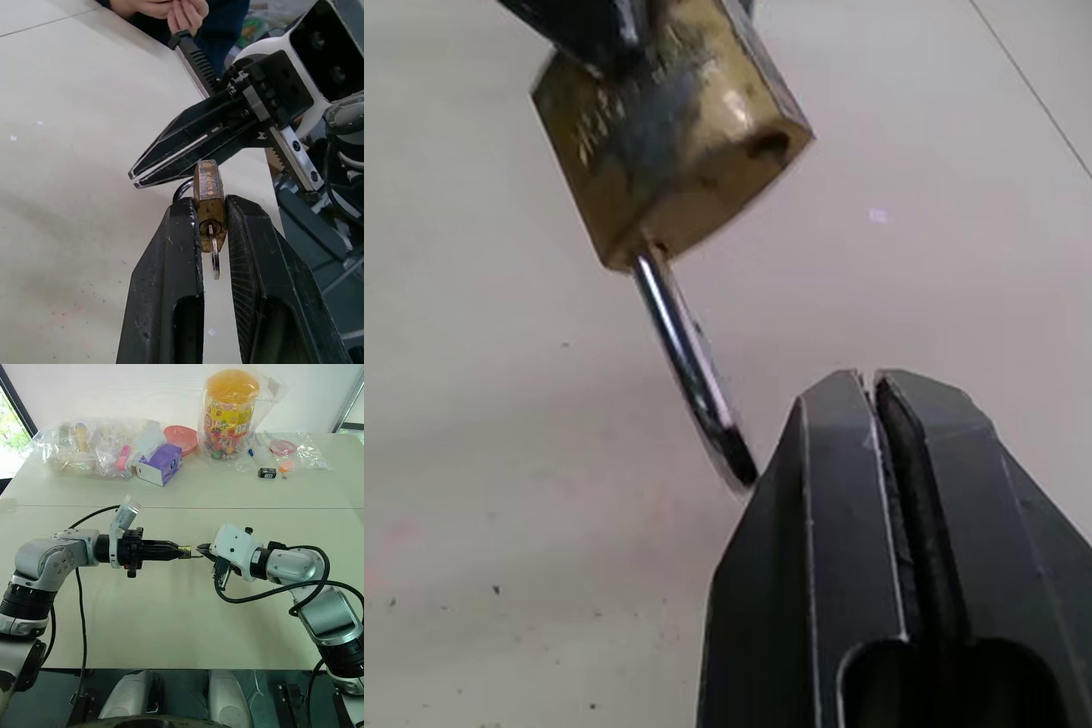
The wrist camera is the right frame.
distance camera to the spot at (606,517) (m): 0.18
the thin silvery key located at (695,365) z-depth (m): 0.09
far object the spot at (629,123) vs the spot at (828,553): spot at (629,123)
the spot at (587,128) distance from viewpoint (m): 0.09
measured distance the spot at (606,517) to the thin silvery key located at (695,365) (m): 0.10
camera range to the spot at (1012,130) (m): 0.31
range the spot at (828,553) to the spot at (587,128) (m): 0.06
